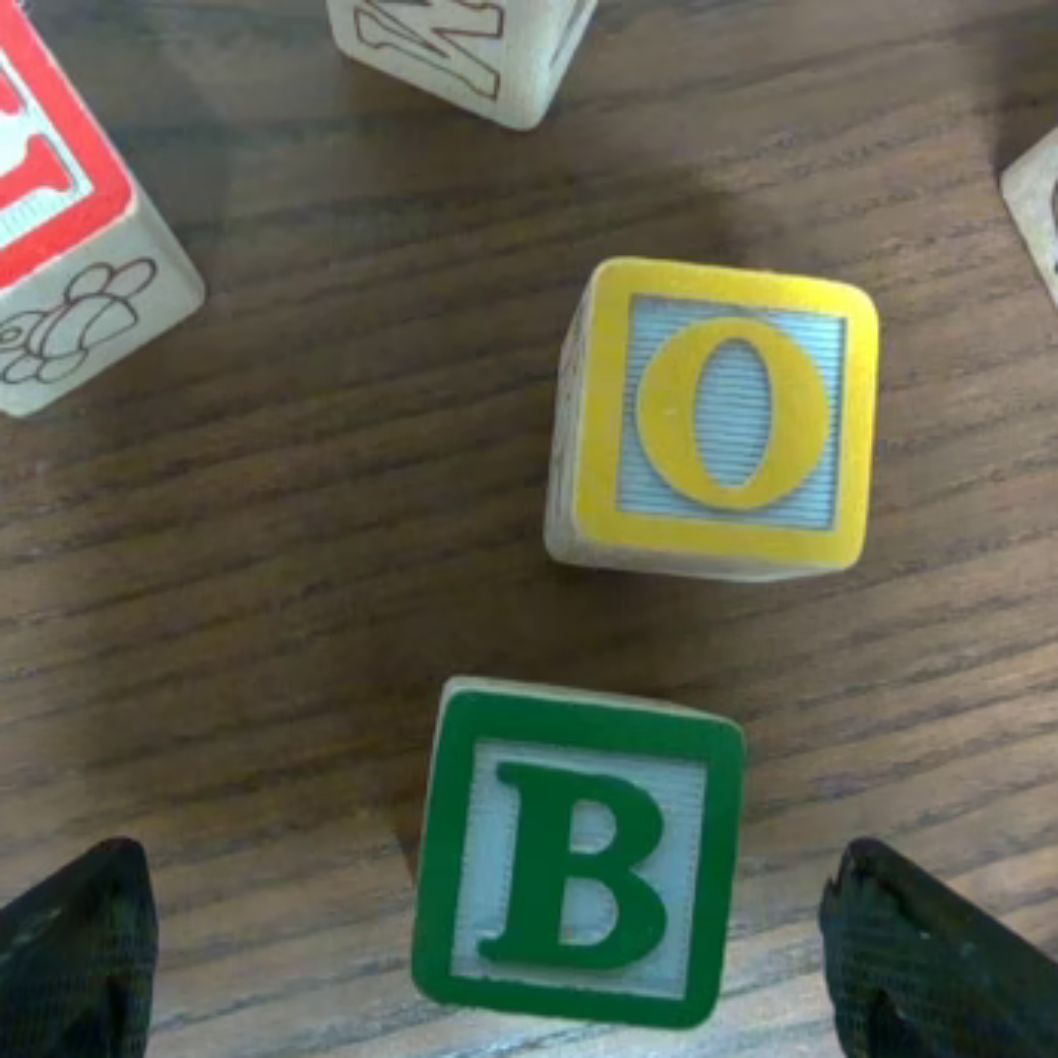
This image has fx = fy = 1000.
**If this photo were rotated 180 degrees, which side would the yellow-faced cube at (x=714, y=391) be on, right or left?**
left

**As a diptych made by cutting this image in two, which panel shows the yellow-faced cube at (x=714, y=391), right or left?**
right

